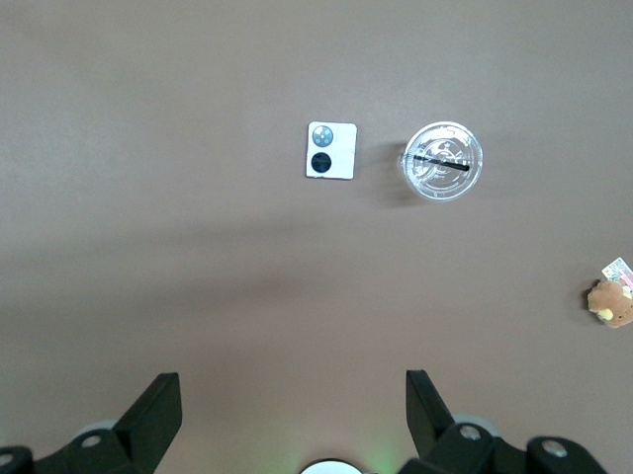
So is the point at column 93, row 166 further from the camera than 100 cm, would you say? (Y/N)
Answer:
N
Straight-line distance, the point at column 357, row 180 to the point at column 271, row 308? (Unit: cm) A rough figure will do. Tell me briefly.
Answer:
Around 26 cm.
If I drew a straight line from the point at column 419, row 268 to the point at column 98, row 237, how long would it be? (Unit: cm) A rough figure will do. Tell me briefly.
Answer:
~54 cm
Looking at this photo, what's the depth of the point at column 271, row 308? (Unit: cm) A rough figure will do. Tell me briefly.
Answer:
66 cm.
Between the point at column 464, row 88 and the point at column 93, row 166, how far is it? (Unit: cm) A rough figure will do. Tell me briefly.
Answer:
Looks like 60 cm.
